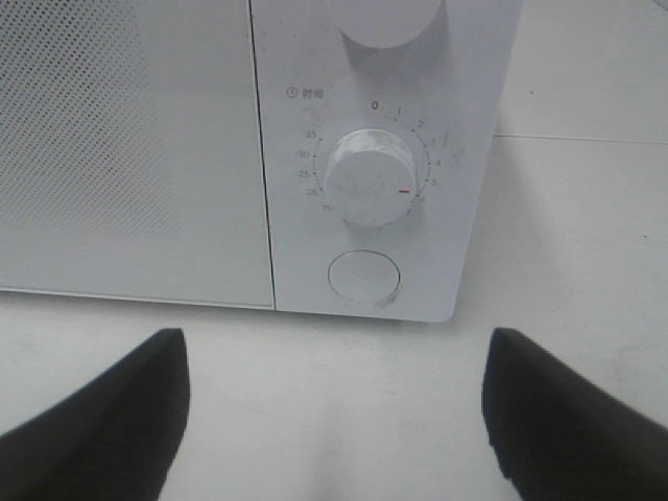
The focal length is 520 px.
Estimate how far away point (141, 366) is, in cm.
9.5
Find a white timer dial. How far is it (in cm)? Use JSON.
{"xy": [367, 177], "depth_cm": 20.4}
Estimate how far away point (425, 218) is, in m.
0.234
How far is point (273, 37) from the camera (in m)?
0.192
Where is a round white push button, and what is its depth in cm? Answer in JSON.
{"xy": [363, 278], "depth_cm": 25.9}
